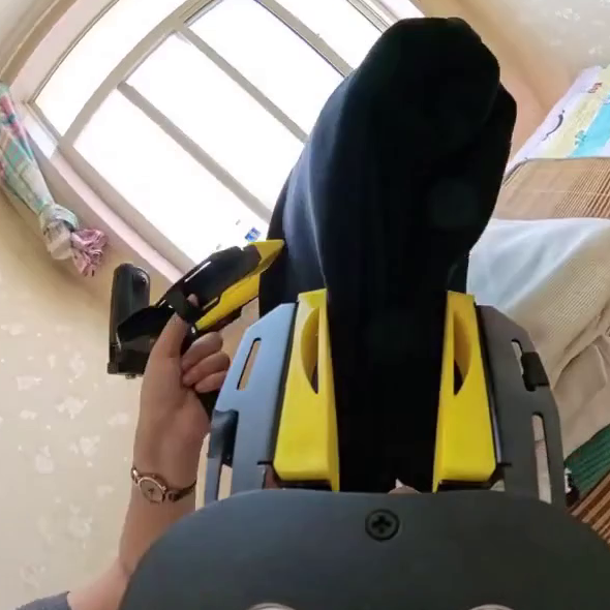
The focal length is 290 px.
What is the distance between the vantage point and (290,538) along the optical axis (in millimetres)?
45

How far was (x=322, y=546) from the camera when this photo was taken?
0.042m

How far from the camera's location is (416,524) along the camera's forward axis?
41 mm

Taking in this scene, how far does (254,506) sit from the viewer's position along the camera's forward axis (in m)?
0.051

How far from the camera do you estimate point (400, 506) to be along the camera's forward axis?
0.045m

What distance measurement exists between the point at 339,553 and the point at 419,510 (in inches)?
0.66

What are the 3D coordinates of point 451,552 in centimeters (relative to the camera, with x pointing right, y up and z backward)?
(2.2, -4.4, -3.5)

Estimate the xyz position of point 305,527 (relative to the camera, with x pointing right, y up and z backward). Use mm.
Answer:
(-2, -41, -46)

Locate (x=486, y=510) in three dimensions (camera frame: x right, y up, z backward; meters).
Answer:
(0.031, -0.039, -0.039)

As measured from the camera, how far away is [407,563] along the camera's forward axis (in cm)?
3.6

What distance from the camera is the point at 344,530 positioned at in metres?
0.044

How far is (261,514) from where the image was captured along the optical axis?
49 millimetres

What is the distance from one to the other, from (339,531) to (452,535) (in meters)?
0.021

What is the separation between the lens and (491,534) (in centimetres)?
3.5
